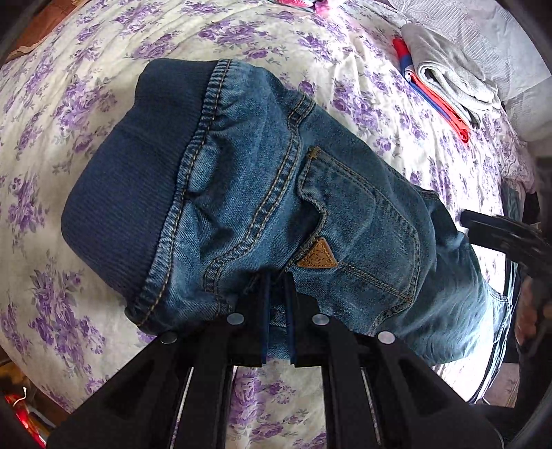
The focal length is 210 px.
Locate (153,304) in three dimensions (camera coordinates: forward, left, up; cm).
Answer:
(7.0, 4.8, -3.1)

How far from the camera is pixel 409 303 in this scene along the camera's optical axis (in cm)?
13.1

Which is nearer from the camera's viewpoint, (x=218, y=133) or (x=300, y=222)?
(x=218, y=133)

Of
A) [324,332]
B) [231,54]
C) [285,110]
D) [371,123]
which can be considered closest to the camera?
[324,332]

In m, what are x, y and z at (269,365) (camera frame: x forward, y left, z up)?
(0.118, 0.003, -0.090)

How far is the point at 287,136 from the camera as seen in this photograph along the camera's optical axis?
0.316 ft

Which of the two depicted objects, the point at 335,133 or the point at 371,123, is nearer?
the point at 335,133

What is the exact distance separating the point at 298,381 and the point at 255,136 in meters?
0.155

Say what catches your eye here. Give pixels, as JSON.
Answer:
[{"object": "folded grey garment", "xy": [451, 73]}]

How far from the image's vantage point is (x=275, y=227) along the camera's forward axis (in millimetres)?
100

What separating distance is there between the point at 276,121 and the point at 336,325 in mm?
92

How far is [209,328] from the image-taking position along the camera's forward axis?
6.6 cm

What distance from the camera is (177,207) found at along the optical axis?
7.7 centimetres

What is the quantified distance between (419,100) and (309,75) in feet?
0.732

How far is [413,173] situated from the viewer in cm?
19.5

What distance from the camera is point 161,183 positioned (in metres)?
0.074

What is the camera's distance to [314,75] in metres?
0.165

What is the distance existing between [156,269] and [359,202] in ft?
0.348
